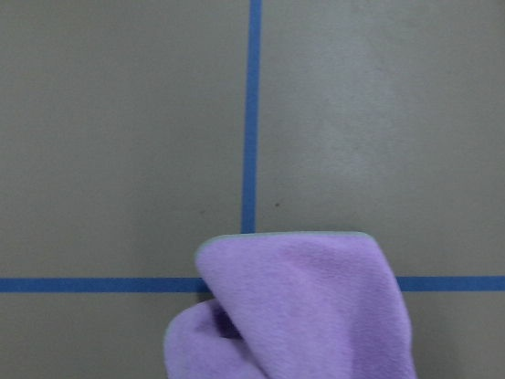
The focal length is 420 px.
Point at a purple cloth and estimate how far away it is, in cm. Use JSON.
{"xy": [297, 352], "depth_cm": 20.5}
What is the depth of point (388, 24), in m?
0.343
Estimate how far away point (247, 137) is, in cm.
31.8
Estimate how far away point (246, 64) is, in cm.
33.6
